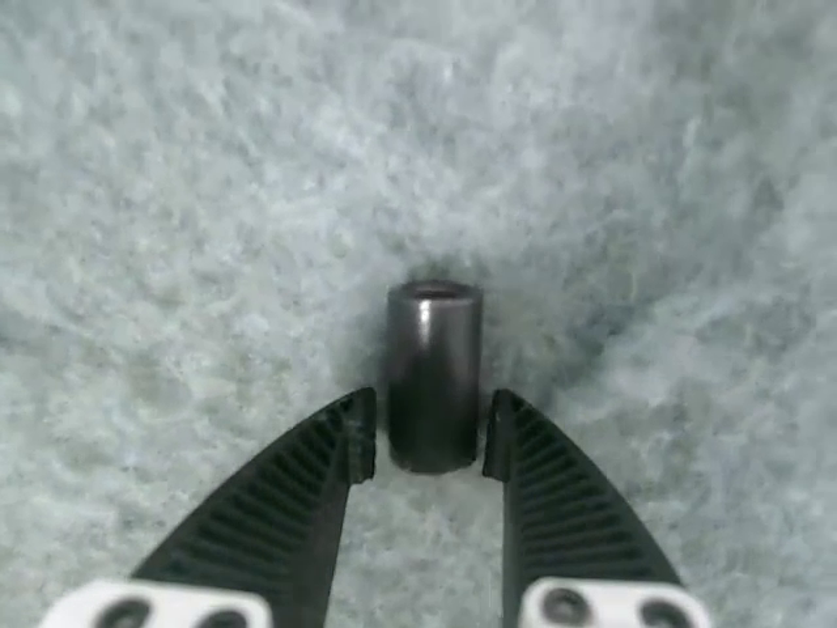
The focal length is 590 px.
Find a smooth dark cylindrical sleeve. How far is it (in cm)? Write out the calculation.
Location: (433, 347)
Edges: (429, 474), (432, 280)
Apparent span = sqrt((432 - 429)^2 + (474 - 280)^2) = 194 px
True span: about 3.7 cm
Depth = focal length * true span / apparent span = 590 * 3.7 / 194 = 11.3 cm
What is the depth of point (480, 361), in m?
0.114
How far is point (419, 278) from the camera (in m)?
0.120
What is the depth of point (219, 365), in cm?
12.1
